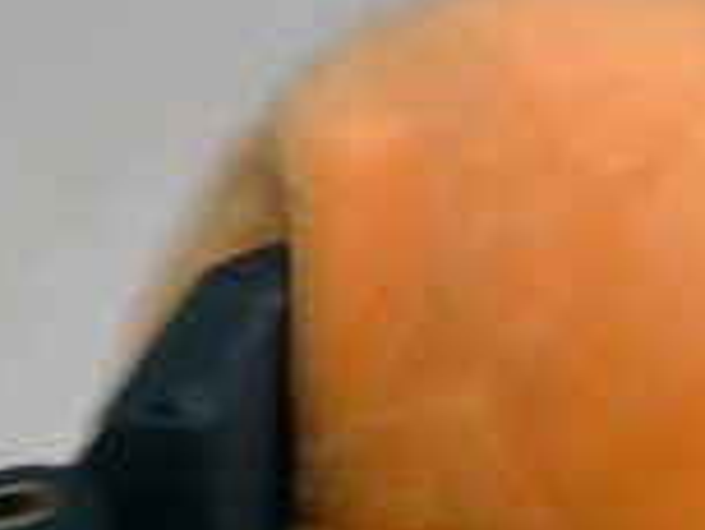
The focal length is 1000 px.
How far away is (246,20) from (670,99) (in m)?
0.197

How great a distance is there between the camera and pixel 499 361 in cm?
8.7

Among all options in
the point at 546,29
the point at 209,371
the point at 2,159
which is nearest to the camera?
the point at 209,371

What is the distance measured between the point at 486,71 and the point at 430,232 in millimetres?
19

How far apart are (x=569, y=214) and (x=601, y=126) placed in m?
0.010

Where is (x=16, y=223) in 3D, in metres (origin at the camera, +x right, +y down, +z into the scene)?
(-0.072, -0.009, 0.228)

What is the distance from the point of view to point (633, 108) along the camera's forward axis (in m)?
0.095

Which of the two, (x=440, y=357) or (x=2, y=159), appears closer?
(x=440, y=357)

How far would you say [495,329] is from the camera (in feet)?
0.291

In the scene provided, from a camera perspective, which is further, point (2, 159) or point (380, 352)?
point (2, 159)

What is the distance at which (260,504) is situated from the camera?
0.266 feet

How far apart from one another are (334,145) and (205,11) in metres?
0.191

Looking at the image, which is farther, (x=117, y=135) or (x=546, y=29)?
(x=117, y=135)

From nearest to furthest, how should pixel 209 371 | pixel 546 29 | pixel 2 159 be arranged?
pixel 209 371 → pixel 546 29 → pixel 2 159

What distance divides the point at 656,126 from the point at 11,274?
6.31 inches

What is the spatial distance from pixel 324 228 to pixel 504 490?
0.031m

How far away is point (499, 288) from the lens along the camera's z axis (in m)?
0.090

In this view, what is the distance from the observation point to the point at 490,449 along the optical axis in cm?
8.4

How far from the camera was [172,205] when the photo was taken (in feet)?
0.755

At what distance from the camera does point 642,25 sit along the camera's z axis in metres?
0.101

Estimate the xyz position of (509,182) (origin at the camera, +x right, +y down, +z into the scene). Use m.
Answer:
(0.015, -0.008, 0.094)

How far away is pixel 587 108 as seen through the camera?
0.096 metres

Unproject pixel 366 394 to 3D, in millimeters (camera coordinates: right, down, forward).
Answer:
(2, 11, 90)
